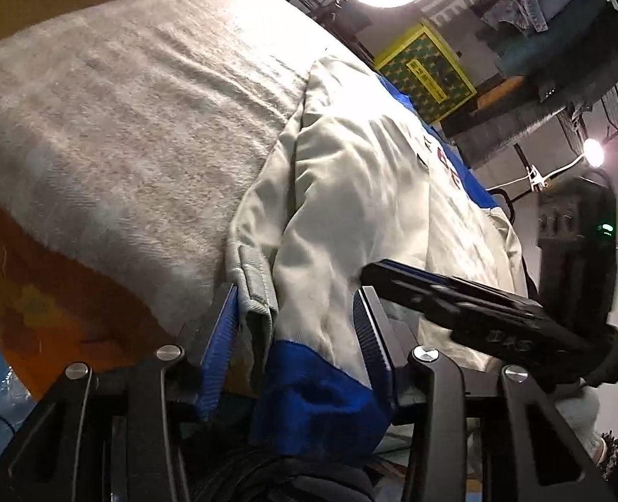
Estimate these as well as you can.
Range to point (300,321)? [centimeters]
About 14.4 cm.

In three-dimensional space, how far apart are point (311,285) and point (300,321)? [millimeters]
About 21 mm.

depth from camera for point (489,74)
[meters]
About 1.044 m.

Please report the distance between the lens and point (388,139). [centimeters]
About 30.9 cm.

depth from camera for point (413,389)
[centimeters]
About 7.2 cm.

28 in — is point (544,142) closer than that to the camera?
No.

